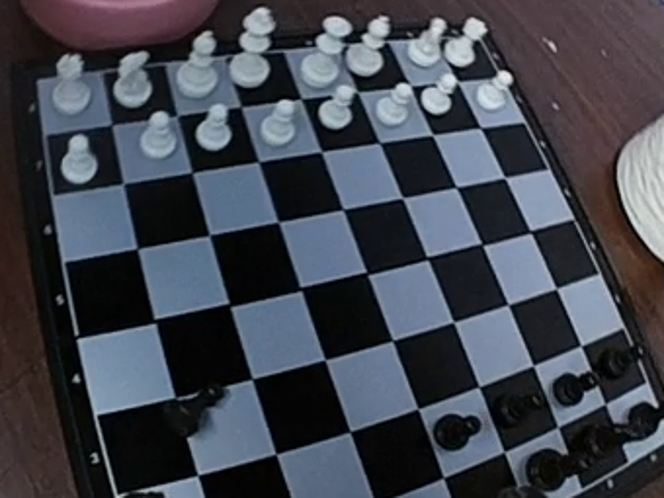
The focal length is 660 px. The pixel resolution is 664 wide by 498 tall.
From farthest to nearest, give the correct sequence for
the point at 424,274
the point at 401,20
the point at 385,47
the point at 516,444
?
the point at 401,20 → the point at 385,47 → the point at 424,274 → the point at 516,444

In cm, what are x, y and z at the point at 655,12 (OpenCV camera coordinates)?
(27.6, -19.3, 48.9)

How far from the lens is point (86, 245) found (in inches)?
10.38

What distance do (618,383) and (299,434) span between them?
16.2 cm

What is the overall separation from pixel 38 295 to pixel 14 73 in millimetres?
115

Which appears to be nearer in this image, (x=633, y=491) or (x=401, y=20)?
(x=633, y=491)

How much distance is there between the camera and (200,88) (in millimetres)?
304

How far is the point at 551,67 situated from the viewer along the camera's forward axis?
16.29 inches

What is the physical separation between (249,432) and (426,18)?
279 mm

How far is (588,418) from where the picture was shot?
0.964ft

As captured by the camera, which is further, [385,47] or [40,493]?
[385,47]

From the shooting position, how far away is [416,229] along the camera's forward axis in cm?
31.1

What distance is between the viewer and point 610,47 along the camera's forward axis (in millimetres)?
445

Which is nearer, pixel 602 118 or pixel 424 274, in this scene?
pixel 424 274

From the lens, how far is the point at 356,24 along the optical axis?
38.1cm

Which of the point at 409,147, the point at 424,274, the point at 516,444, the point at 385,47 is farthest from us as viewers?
the point at 385,47

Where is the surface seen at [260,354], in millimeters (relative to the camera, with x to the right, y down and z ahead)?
(-29, 43, 266)

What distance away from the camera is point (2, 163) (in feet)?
0.930

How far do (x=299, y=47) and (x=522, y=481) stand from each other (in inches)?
9.52

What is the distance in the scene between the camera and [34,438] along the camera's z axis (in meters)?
0.241

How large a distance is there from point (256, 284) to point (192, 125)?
0.271 feet

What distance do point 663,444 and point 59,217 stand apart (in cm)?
30.5

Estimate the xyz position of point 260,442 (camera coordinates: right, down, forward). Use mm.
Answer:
(-27, 76, 251)
